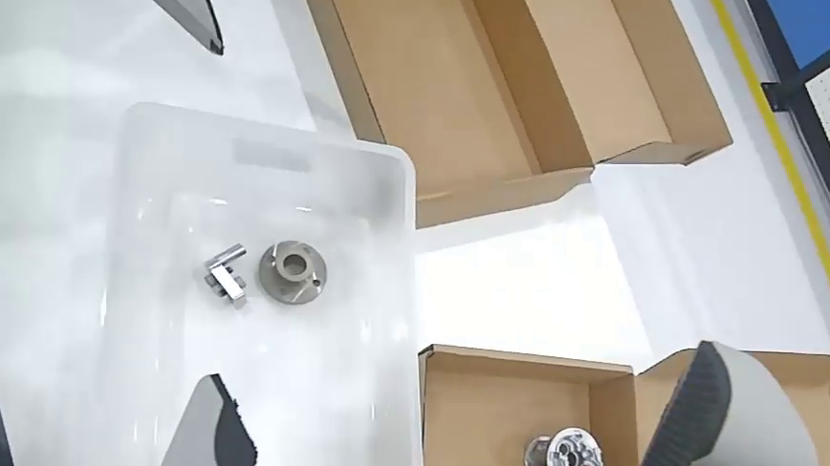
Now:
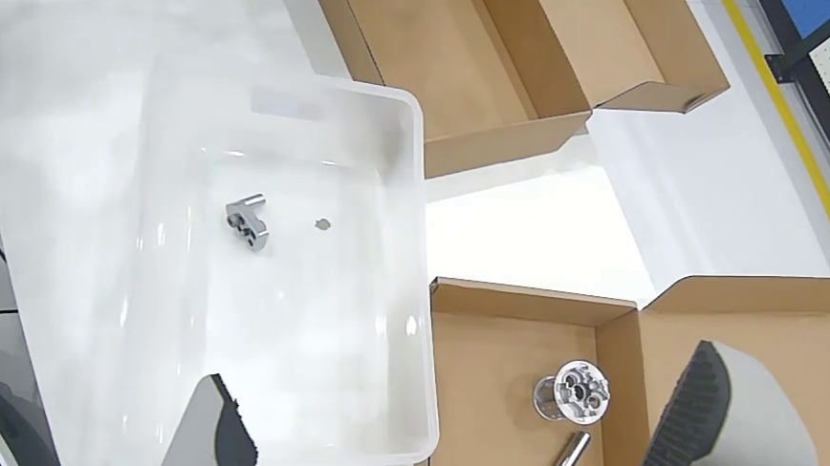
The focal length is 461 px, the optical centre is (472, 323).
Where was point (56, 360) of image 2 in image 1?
[29, 427]
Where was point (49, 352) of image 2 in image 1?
[21, 419]
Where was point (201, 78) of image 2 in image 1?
[192, 130]
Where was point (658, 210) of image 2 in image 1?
[650, 236]
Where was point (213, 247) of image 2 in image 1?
[190, 302]
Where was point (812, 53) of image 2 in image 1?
[808, 84]
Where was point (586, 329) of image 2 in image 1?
[580, 387]
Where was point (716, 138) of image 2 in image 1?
[710, 165]
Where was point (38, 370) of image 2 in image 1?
[10, 438]
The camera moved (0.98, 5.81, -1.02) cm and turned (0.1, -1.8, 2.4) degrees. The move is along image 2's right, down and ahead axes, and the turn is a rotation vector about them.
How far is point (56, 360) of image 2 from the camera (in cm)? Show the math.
Match in image 1: (29, 427)
Lens distortion: too large to triangulate
Estimated depth: about 32.7 cm
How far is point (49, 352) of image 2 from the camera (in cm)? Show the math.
Match in image 1: (21, 419)
Lens distortion: too large to triangulate
Estimated depth: about 32.6 cm
